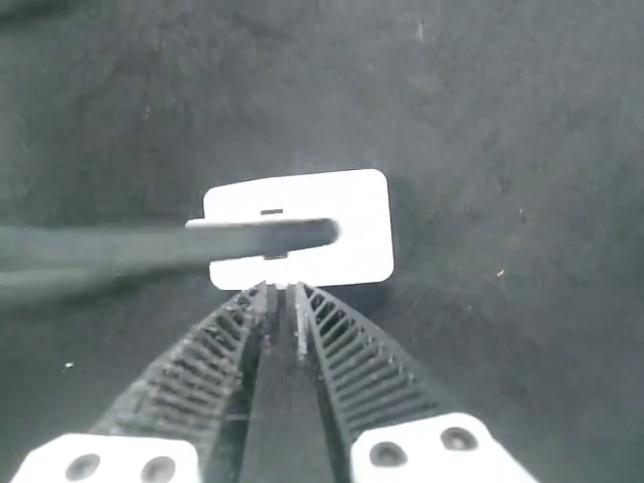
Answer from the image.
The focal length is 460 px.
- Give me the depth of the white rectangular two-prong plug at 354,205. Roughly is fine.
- 0.13 metres
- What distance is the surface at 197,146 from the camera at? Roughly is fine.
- 0.14 metres
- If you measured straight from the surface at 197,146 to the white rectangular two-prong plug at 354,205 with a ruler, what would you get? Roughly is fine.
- 0.05 metres
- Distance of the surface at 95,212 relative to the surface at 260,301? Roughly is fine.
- 0.06 metres
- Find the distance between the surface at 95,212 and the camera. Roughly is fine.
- 0.14 metres
